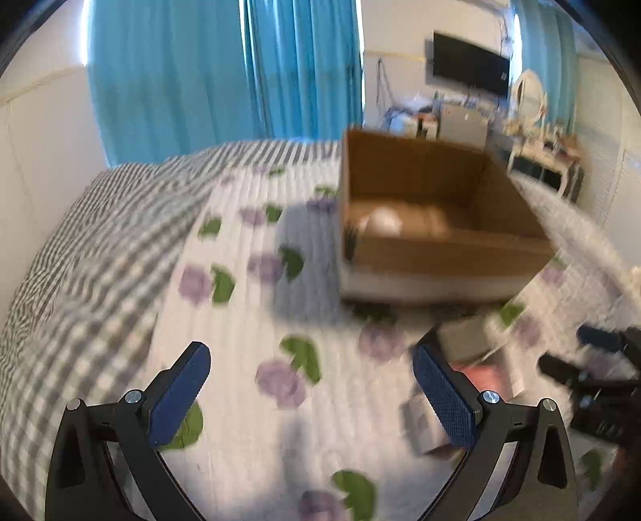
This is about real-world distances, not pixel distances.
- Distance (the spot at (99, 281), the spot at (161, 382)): 14.2 cm.
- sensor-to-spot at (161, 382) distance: 6.9 cm.
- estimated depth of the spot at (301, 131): 193.7 cm.
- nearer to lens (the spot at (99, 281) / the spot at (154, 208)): The spot at (99, 281).
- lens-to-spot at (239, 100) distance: 148.7 cm.
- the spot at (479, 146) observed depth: 133.5 cm.
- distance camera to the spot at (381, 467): 13.8 cm.
